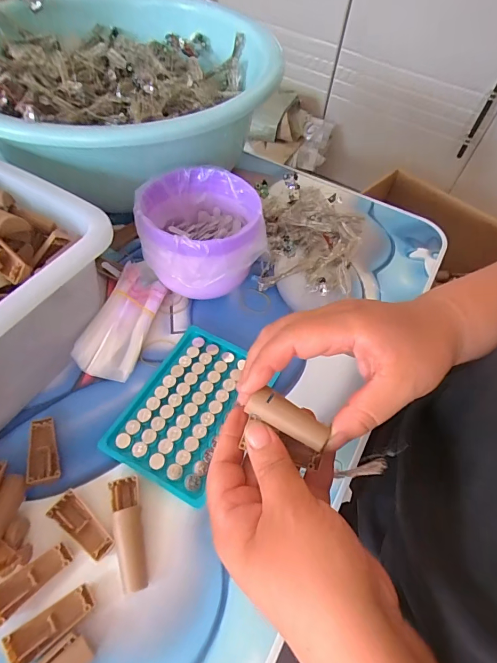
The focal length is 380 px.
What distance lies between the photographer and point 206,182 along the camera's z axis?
1.230ft

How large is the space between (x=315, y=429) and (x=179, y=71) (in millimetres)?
544

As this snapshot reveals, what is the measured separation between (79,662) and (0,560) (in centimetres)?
7.5

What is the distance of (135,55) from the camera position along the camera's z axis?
45.0cm

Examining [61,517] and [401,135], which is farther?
[401,135]

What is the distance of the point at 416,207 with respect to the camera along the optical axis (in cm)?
68.5

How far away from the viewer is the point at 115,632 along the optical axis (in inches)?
9.31

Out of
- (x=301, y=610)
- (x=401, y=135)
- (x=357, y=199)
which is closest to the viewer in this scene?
(x=301, y=610)

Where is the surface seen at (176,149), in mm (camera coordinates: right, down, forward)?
(-66, -166, 350)

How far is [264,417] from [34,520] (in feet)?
0.604

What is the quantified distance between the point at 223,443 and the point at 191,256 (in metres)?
0.158

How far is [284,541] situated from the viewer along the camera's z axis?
17.4 centimetres

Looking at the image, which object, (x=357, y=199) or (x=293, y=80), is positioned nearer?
(x=357, y=199)

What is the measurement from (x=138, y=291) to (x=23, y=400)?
13.7cm

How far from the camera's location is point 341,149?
1.056m

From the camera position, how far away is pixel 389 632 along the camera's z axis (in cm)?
15.8

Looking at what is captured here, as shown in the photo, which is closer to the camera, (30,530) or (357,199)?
(30,530)

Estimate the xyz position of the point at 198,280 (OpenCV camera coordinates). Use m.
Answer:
(-0.043, -0.044, 0.332)

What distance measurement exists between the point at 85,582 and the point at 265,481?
0.149 metres

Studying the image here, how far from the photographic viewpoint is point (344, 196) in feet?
1.649

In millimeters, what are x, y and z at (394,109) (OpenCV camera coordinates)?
(352, -535, 922)

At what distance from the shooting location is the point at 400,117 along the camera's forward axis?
0.930m

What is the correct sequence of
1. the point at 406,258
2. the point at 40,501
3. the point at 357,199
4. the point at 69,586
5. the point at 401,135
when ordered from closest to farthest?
the point at 69,586 → the point at 40,501 → the point at 406,258 → the point at 357,199 → the point at 401,135
